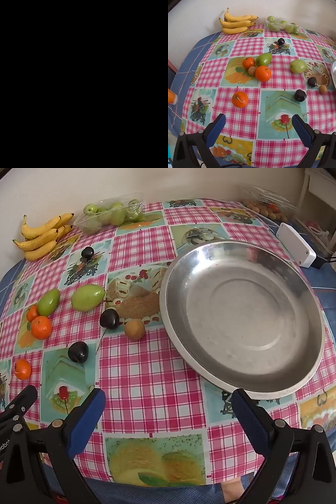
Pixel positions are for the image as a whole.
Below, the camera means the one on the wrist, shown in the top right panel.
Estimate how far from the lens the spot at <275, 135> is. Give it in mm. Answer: about 139 mm
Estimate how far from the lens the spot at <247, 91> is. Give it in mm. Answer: about 204 mm
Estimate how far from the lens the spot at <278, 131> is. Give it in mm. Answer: about 143 mm
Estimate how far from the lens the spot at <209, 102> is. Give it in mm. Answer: about 208 mm
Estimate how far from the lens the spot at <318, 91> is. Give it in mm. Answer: about 166 mm
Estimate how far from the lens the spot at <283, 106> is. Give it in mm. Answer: about 168 mm
